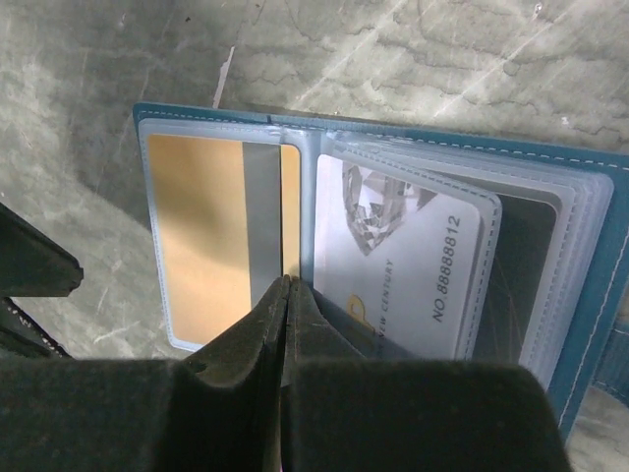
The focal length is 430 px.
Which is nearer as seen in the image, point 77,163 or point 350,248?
point 350,248

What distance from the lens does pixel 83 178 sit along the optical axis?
19.6 cm

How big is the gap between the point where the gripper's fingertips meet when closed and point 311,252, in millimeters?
18

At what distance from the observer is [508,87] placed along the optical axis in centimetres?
10.4

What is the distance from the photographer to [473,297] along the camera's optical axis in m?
0.098

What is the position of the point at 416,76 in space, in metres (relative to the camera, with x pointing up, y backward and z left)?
(0.042, -0.113, -0.027)

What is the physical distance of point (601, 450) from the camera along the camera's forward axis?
0.407ft

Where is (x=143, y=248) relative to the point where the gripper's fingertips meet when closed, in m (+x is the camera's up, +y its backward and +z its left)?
(0.012, -0.043, 0.069)

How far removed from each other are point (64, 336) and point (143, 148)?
17.6 centimetres

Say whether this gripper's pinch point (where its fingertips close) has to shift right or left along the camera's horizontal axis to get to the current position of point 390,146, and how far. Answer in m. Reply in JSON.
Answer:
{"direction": "right", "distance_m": 0.029}

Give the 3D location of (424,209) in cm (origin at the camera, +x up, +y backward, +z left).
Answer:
(0.6, -10.2, -2.6)

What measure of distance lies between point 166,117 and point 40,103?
9.1 centimetres

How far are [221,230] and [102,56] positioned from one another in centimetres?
8.6

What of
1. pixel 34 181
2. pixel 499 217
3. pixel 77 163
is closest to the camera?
pixel 499 217

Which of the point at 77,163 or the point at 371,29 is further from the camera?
the point at 77,163

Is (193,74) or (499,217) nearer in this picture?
(499,217)

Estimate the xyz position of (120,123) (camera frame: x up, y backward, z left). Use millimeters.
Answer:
(46, -172, 79)

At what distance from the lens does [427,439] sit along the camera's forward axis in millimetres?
30

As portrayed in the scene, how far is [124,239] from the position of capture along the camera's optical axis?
196 mm

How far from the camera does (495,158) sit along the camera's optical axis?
106mm

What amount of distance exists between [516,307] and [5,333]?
0.130 m

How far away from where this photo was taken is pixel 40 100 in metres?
0.191

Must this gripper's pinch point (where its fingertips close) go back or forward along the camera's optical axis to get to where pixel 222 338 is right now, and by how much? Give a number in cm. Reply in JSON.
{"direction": "back", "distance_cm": 5.9}

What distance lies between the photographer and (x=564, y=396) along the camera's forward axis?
0.114 meters

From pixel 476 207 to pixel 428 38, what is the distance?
0.150ft

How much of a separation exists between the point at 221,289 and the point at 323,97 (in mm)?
79

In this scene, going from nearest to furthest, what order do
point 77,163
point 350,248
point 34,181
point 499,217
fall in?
point 499,217 → point 350,248 → point 77,163 → point 34,181
